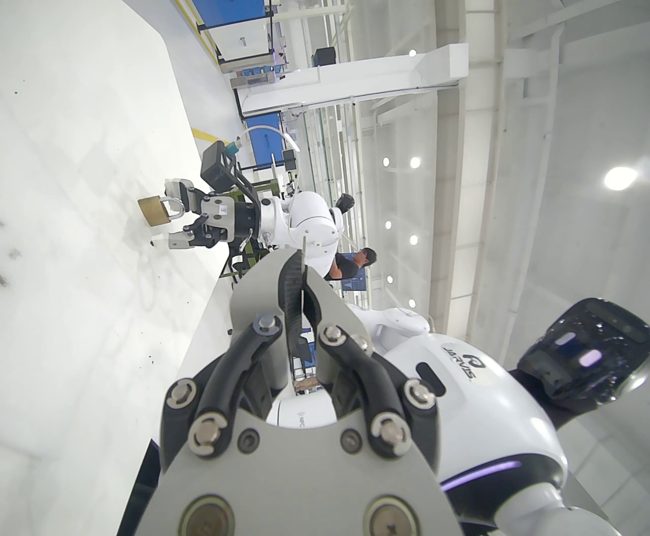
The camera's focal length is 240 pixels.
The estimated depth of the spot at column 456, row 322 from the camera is 4.2 m.
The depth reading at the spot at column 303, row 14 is 3.9 m.
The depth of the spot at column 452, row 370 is 0.4 m.
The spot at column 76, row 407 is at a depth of 0.2 m.
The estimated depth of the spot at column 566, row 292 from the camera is 2.4 m.
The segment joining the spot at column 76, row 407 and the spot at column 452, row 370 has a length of 0.5 m.
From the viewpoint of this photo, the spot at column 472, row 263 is 3.7 m away.
